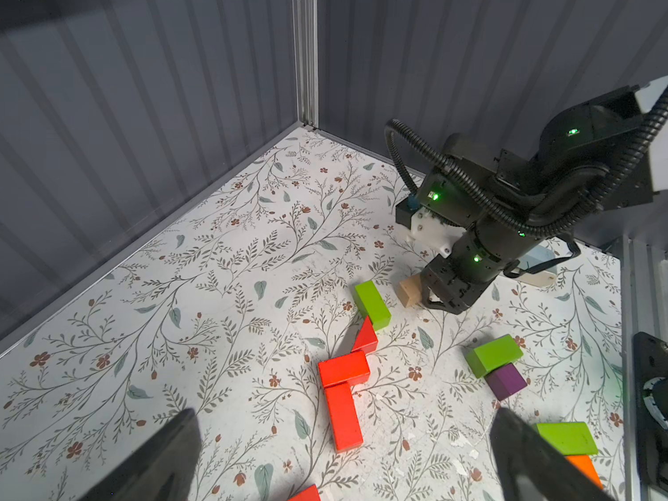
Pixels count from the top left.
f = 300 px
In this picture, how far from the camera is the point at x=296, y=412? ~35.5 centimeters
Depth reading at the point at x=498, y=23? ~46.7 centimeters
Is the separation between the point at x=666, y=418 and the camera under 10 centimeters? No
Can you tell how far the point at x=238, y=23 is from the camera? ~52.1 centimeters
